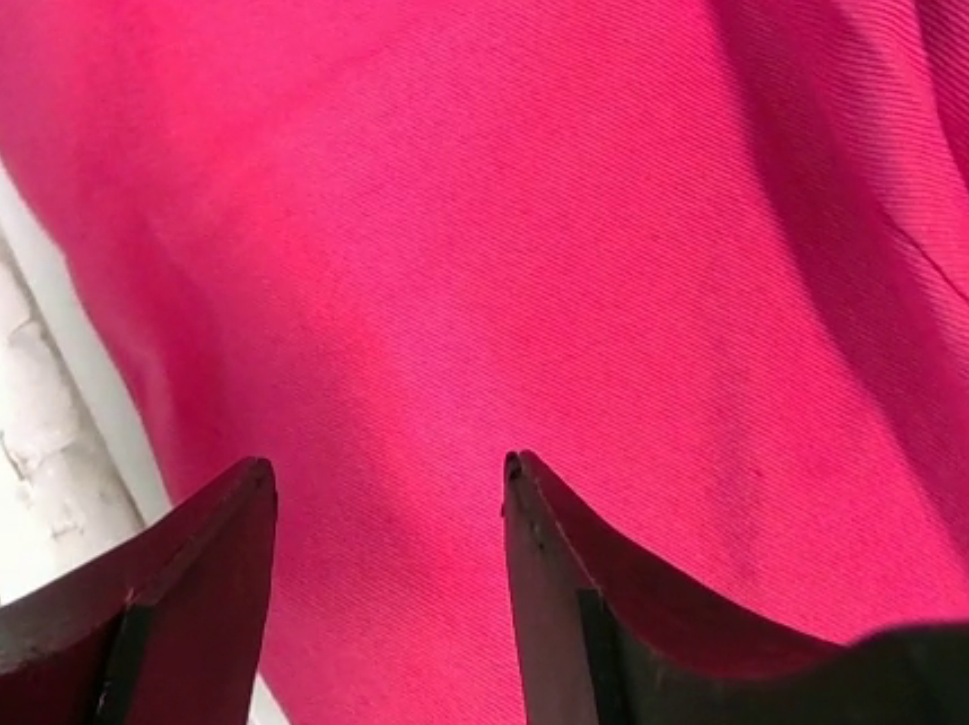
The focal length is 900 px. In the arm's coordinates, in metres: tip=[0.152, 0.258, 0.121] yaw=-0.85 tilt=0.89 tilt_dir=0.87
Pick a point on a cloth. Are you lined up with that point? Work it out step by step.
Cloth: pixel (597, 150)
Spot straight below the gripper: (464, 432)
Gap right in the picture ≈ 0.036 m
Gap up in the picture ≈ 0.072 m
Picture right, in the arm's axes = (cos(yaw), sin(yaw)) = (cos(-0.85), sin(-0.85)) = (0.660, -0.751)
Picture up, in the arm's axes = (-sin(yaw), cos(yaw)) = (0.751, 0.660)
Move = gap right * picture right + gap up * picture up = 0.036 * (0.660, -0.751) + 0.072 * (0.751, 0.660) = (0.078, 0.020) m
New position = tip + move = (0.152, 0.258) + (0.078, 0.020) = (0.230, 0.278) m
Length of the move = sqrt(0.078^2 + 0.020^2) = 0.081 m
Lined up (within 0.02 m)? 0.081 >= 0.02, so no
